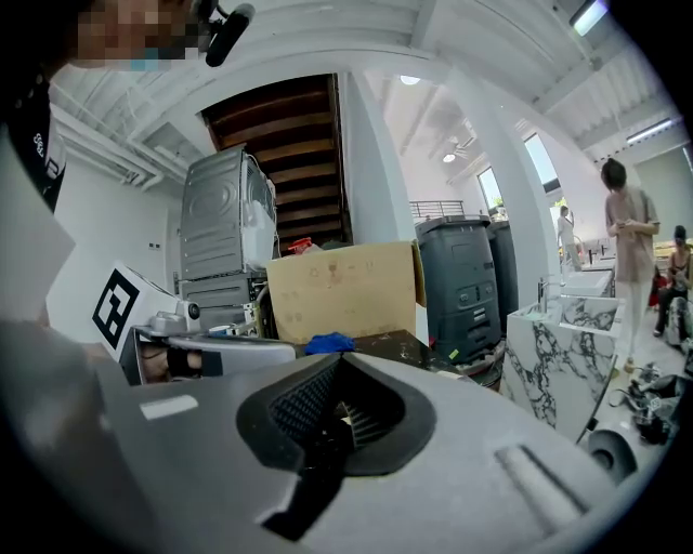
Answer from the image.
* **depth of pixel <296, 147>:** 142 cm
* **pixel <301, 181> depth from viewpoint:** 170 cm
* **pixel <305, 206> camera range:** 206 cm
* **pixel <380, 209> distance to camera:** 94 cm
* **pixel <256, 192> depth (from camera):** 94 cm
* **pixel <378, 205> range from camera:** 97 cm
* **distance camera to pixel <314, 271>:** 52 cm
